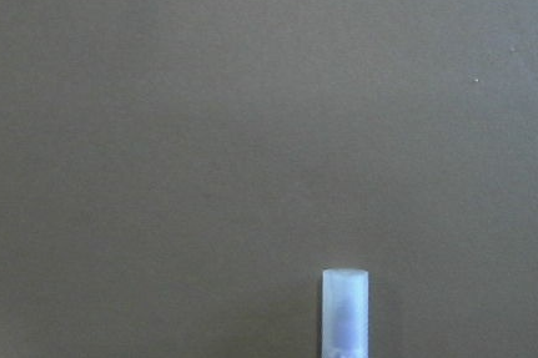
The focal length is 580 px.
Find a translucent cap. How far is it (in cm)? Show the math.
Pixel: (345, 286)
Opposite edges: (322, 328), (367, 328)
Apparent span = 367 − 322 = 45 px
Physical span ≈ 1.5 cm
Distance = focal length × physical span ÷ apparent span = 580 × 1.5 ÷ 45 = 19.3 cm
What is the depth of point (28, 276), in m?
0.197
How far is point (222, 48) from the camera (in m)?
0.212
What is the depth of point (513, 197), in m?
0.216
